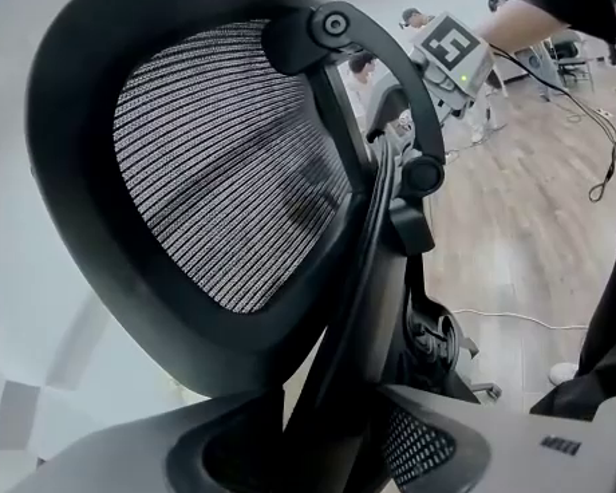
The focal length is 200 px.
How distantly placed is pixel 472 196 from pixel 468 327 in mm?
1136

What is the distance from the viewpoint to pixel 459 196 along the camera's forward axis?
4.790 feet

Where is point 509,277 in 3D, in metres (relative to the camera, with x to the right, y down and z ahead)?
(1.101, 0.125, 0.797)

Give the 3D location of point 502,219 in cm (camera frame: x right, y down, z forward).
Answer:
(130.9, -24.8, 104.3)

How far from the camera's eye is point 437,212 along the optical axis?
1536mm

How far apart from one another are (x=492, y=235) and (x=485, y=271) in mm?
299

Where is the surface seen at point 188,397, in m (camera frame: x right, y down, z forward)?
(-0.778, 0.897, 0.953)

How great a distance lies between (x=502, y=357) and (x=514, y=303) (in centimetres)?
29.5

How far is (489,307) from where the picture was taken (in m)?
0.79

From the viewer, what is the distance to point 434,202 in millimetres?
1631

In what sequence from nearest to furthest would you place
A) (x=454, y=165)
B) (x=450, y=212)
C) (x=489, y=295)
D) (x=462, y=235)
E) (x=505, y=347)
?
(x=505, y=347)
(x=489, y=295)
(x=462, y=235)
(x=450, y=212)
(x=454, y=165)

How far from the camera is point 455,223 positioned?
132.2 centimetres

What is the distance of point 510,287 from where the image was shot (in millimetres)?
762

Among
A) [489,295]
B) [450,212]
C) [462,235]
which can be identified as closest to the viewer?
[489,295]

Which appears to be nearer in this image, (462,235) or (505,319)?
(505,319)

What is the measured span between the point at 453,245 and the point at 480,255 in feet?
0.70

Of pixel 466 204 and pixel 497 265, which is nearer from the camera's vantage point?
pixel 497 265

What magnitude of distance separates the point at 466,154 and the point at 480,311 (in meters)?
1.81

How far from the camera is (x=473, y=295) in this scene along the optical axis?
0.90 meters

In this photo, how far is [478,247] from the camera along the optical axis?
1.06 meters

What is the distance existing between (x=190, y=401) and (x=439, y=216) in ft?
7.41

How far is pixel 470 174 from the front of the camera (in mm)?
1531
